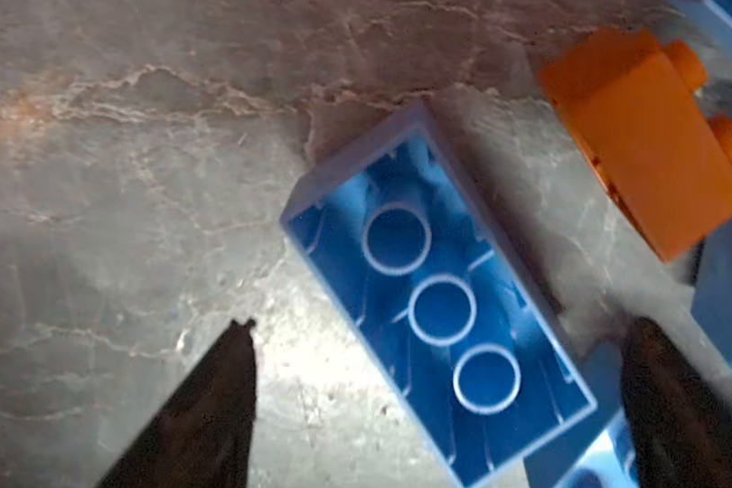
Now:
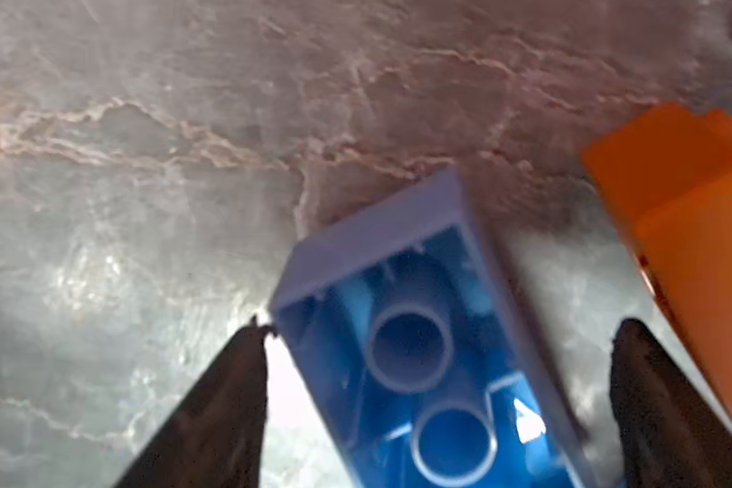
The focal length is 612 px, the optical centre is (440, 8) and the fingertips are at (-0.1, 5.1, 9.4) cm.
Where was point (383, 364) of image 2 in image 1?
[377, 255]
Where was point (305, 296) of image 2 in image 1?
[308, 208]
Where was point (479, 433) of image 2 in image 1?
[462, 299]
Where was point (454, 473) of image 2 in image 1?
[446, 334]
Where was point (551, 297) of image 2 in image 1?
[523, 200]
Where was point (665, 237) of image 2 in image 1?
[600, 127]
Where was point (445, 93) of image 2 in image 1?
[422, 37]
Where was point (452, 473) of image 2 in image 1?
[445, 334]
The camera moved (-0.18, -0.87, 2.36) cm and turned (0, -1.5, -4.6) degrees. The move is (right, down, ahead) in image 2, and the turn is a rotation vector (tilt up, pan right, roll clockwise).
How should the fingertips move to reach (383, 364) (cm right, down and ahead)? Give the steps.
In image 1: (377, 255)
Lens distortion: small
Corrected for the turn = (377, 255) rotated by (0, 1.5, 4.6) degrees = (374, 249)
Shift in y = 249 - 364 = -115 px
Pixels from centre = 249 - 8 = 241 px
Depth = (focal length * move down - pixels from centre * move ahead) / shift = (612 * (-0.87) - 241 * 2.36) / (-115) = (-532.44 - 568.76) / (-115) = -1101.2 / (-115) = 9.6 cm
Right of the camera ≈ -0.9 cm
Down from the camera ≈ 5.2 cm
Offset = (right, down, depth) - fingertips = (-0.9, 5.2, 9.6) - (-0.1, 5.1, 9.4) = (-0.8, 0.1, 0.2) cm
Between the fingers? yes
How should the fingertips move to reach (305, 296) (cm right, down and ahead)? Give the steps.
In image 1: (308, 208)
Lens distortion: small
Corrected for the turn = (308, 208) rotated by (0, 1.5, 4.6) degrees = (309, 196)
Shift in y = 196 - 296 = -100 px
Pixels from centre = 196 - 8 = 188 px
Depth = (focal length * move down - pixels from centre * move ahead) / shift = (612 * (-0.87) - 188 * 2.36) / (-100) = (-532.44 - 443.68) / (-100) = -976.12 / (-100) = 9.8 cm
Right of the camera ≈ -2.1 cm
Down from the camera ≈ 4.3 cm
Offset = (right, down, depth) - fingertips = (-2.1, 4.3, 9.8) - (-0.1, 5.1, 9.4) = (-2.0, -0.8, 0.4) cm
Between the fingers? maybe
